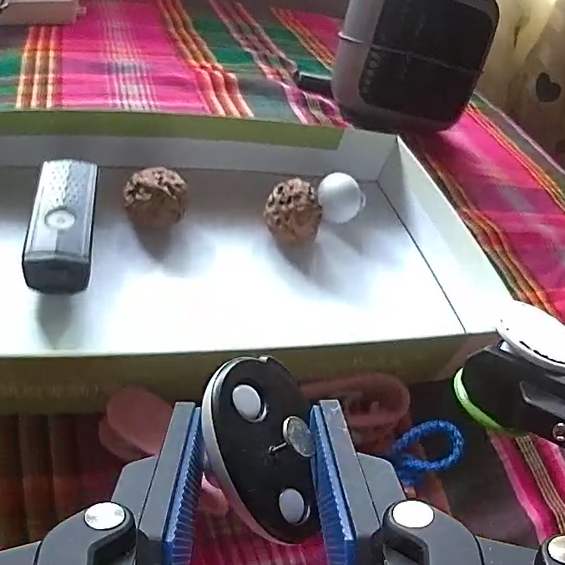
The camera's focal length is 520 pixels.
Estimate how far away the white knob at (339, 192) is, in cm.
27.0
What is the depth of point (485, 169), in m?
0.382
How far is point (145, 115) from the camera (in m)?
0.244
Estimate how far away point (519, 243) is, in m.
0.315
